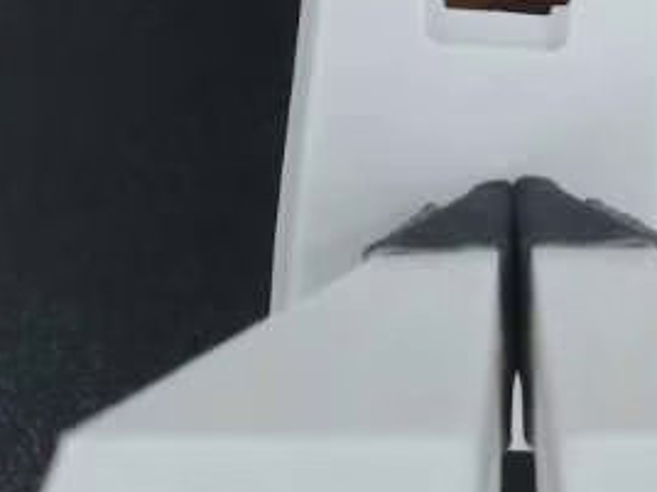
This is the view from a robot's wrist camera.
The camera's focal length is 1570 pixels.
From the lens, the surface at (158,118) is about 0.19 m away.
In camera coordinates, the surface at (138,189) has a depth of 0.19 m.
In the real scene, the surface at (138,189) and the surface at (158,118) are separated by 0.01 m, point to point.
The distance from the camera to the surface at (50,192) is 0.19 m.
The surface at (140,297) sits 0.19 m from the camera.
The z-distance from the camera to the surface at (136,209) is 0.19 m.
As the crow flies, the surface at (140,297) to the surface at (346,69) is 0.04 m.
